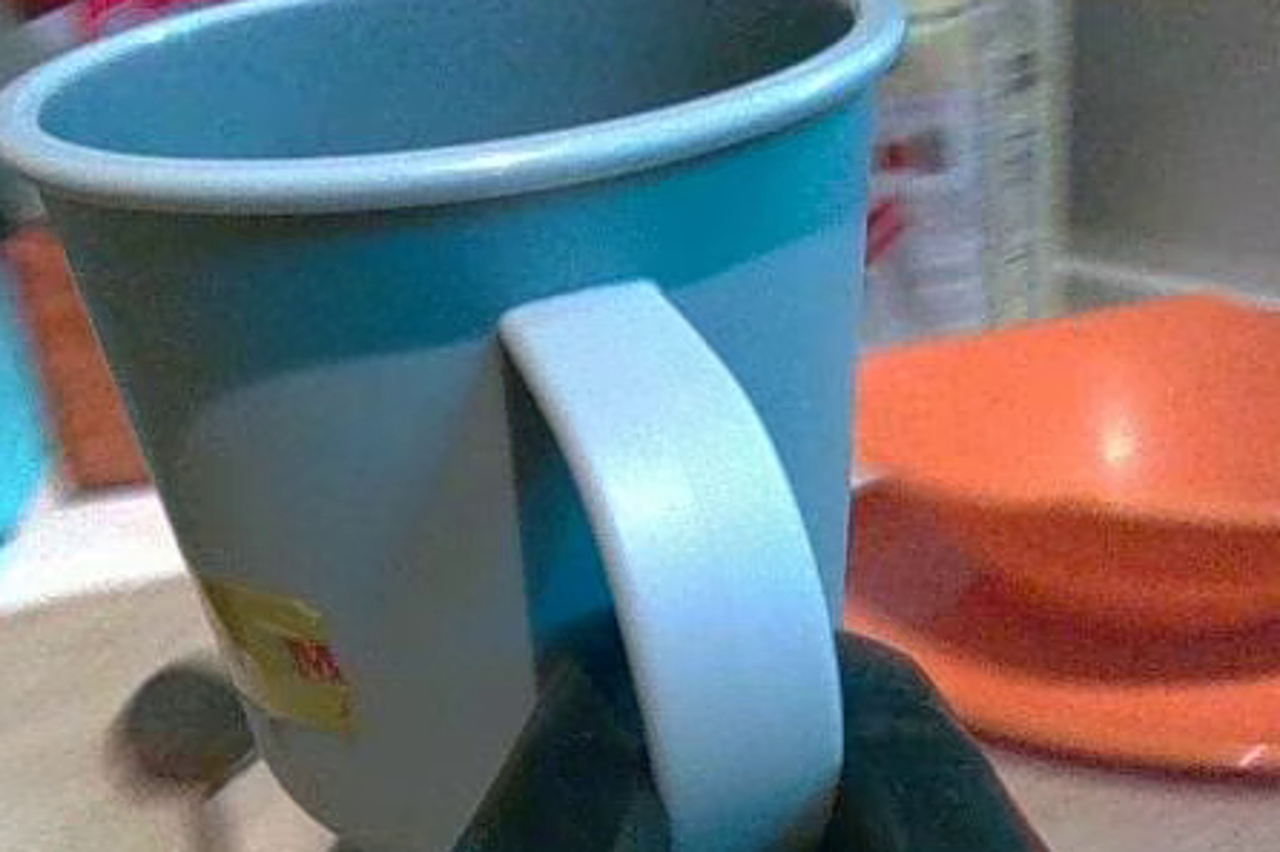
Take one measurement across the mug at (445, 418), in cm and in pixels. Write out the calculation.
Physical size: about 7.7 cm
Edge pixels: (124, 391), (847, 453)
Apparent size = sqrt((847 - 124)^2 + (453 - 391)^2) = 726 px
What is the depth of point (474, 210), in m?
0.085
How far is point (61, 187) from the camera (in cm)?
9.5
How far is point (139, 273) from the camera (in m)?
0.098
